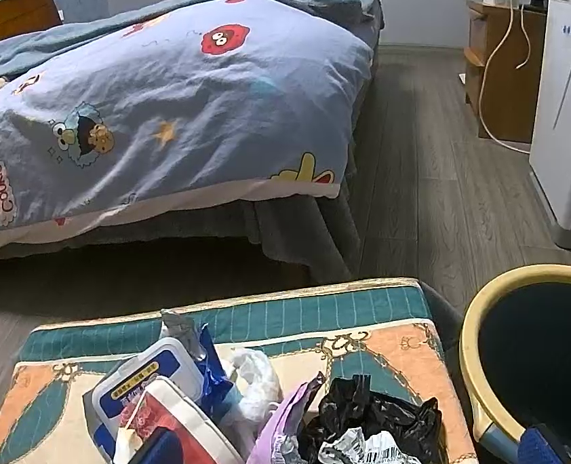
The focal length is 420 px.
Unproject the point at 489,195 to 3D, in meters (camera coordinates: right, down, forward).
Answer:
(0.542, -0.117, 1.034)

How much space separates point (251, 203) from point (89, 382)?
1.200 feet

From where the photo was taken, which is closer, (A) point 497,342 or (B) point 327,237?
(A) point 497,342

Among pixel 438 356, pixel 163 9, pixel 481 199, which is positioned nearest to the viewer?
pixel 438 356

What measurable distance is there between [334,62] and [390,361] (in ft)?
1.284

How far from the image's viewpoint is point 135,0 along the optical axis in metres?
2.936

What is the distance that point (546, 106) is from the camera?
2.953 feet

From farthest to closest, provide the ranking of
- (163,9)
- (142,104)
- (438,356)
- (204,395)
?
(163,9) → (142,104) → (438,356) → (204,395)

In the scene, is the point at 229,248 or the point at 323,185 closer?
the point at 323,185

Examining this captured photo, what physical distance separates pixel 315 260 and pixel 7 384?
72.7 cm

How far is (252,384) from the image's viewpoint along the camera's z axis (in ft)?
1.121

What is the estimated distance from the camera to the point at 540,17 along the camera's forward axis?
103.8 cm

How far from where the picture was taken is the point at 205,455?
0.265 meters

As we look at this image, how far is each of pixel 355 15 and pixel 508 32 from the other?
728 millimetres

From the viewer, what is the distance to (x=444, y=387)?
1.088 ft

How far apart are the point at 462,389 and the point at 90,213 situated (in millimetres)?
677

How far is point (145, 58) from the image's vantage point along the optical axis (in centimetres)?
63.6

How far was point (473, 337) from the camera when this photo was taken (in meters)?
0.337

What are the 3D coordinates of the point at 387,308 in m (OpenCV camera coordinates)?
(0.107, 0.080, 0.422)

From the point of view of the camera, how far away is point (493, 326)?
388mm

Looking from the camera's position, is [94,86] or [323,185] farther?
[94,86]

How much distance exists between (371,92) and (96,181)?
1.524 m

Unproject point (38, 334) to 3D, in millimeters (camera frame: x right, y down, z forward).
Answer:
(-339, 117, 481)
